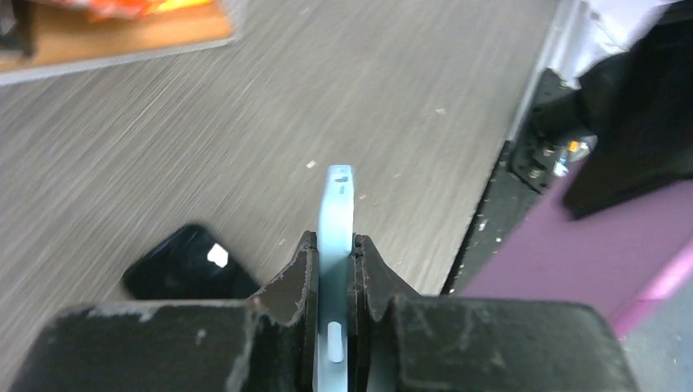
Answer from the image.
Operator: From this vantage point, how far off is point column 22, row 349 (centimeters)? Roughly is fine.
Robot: 24 centimeters.
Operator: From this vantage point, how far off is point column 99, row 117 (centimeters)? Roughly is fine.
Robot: 28 centimeters.
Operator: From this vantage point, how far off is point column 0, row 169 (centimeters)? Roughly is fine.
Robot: 25 centimeters.
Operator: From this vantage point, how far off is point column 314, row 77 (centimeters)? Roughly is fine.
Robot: 37 centimeters.
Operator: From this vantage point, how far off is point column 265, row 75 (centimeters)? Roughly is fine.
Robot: 35 centimeters.
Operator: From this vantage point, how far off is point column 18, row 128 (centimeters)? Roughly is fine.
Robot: 26 centimeters.
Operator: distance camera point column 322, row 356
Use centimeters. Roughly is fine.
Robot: 11 centimeters.
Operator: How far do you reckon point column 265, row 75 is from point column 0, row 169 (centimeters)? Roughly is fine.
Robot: 22 centimeters.
